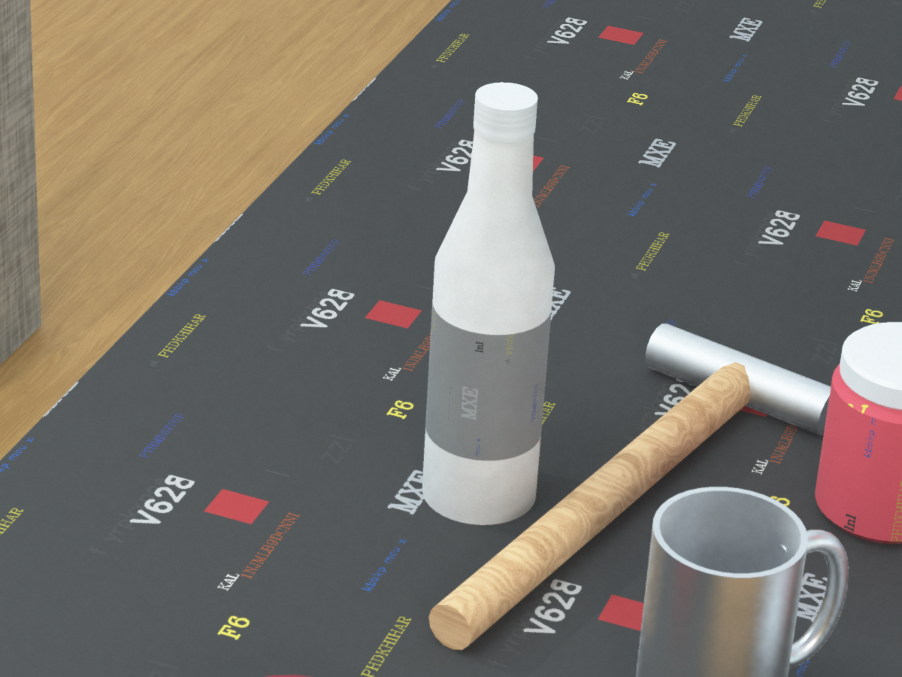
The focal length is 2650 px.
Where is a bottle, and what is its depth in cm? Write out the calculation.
Location: (490, 326)
Edge pixels: (433, 300), (551, 307)
Size in the image = sqrt((551 - 433)^2 + (307 - 300)^2) = 118 px
Actual size: about 5.9 cm
Distance = focal length * actual size / size in the image = 2650 * 5.9 / 118 = 132.5 cm
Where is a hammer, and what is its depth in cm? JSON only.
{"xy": [632, 471], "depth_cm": 137.5}
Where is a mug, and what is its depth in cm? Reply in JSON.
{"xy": [732, 607], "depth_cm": 115.9}
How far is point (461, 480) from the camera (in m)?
1.355
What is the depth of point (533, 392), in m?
1.337
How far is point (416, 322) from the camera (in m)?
1.536
